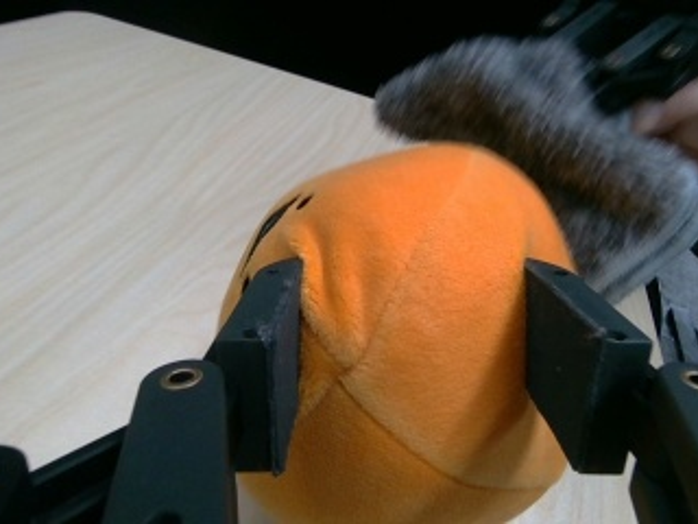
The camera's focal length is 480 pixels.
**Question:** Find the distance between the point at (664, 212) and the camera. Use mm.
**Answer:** approximately 146 mm

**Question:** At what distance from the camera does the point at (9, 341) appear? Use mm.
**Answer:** approximately 209 mm

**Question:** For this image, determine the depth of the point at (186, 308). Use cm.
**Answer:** approximately 23.8 cm

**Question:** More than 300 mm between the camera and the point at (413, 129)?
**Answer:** no

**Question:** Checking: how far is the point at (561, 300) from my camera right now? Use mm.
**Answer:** approximately 80 mm

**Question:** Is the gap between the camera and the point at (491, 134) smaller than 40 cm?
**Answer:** yes

